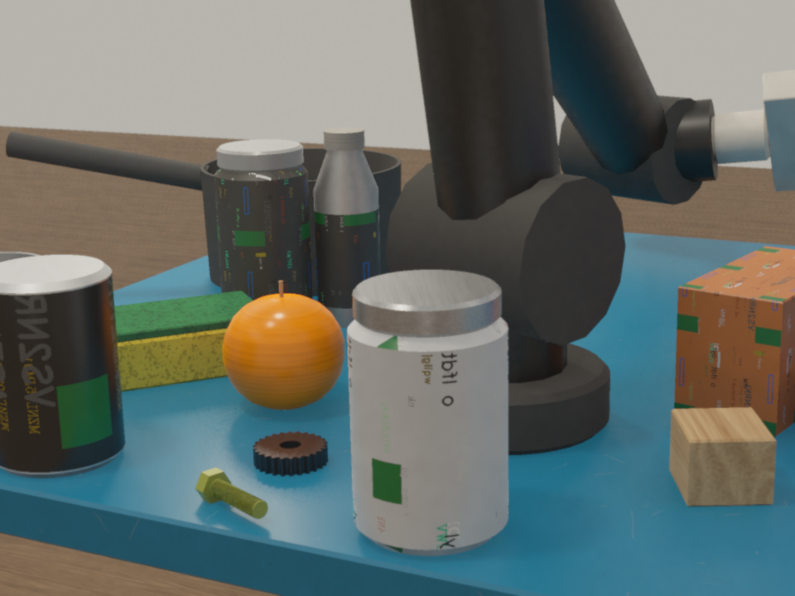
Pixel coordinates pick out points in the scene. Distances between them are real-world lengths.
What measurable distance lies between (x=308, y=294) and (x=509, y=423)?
0.292 metres

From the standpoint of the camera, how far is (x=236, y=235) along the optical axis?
97.8 cm

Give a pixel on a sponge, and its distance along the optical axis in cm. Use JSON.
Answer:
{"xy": [174, 339], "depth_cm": 88.8}

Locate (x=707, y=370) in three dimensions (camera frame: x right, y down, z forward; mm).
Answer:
(181, 42, 799)

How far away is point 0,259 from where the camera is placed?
0.922 metres

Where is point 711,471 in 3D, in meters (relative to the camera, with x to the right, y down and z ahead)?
(0.158, 0.087, 0.686)

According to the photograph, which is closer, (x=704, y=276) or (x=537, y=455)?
(x=537, y=455)

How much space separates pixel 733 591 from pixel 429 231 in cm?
27.1

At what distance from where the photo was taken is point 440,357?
2.010 ft

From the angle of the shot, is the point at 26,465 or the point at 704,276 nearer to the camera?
the point at 26,465

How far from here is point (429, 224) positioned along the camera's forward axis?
2.532ft

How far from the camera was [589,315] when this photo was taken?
0.776 metres

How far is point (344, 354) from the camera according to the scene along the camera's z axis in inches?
33.08

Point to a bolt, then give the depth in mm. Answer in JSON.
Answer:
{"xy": [228, 493], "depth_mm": 694}

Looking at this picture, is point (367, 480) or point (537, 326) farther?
point (537, 326)

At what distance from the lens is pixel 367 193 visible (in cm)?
99.5

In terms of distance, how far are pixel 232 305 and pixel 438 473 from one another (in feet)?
1.119

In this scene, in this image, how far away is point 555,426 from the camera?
2.496 feet

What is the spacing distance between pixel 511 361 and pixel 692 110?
506 millimetres
